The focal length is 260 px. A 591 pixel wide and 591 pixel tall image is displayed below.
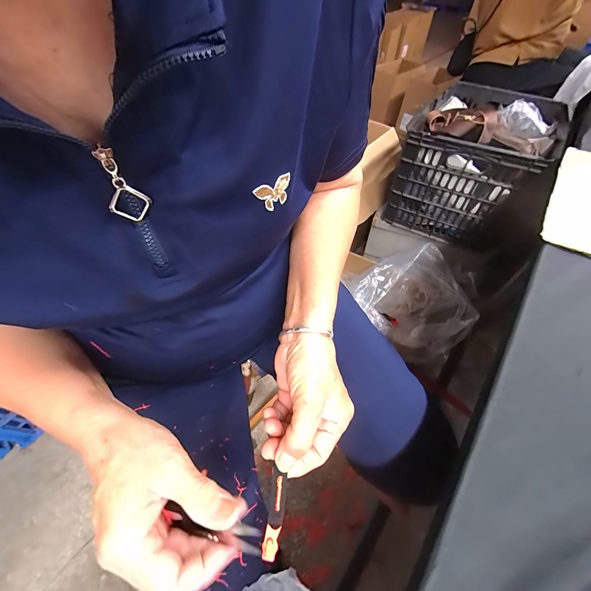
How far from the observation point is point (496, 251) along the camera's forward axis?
71.3 cm

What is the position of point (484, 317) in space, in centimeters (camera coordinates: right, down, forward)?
(54.6, 6.3, 75.1)

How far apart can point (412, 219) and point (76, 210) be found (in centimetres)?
84.4

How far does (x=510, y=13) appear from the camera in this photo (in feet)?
2.88

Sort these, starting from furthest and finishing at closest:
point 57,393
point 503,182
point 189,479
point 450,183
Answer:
point 450,183 → point 503,182 → point 57,393 → point 189,479

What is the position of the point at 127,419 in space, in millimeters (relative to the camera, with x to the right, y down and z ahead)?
(-131, 97, 203)

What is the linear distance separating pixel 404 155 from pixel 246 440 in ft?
2.48

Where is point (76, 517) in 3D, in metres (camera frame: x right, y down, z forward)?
(-0.623, 0.631, 0.738)

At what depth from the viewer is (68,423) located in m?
0.20

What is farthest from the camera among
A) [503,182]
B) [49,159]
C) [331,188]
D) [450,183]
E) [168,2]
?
[450,183]

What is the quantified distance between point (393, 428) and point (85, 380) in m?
0.32

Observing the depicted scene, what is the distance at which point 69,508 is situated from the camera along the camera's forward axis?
2.526 feet

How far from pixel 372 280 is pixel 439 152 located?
0.35 metres

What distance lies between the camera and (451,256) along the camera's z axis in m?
0.79

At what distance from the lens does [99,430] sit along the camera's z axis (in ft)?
0.63

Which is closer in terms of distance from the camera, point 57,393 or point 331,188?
point 57,393

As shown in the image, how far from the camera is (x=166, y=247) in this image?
179 millimetres

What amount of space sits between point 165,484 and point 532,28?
60.41 inches

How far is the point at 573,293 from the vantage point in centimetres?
29.6

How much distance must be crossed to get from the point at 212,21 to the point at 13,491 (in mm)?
1310

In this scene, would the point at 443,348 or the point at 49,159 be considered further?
the point at 443,348

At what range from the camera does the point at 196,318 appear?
0.860 feet
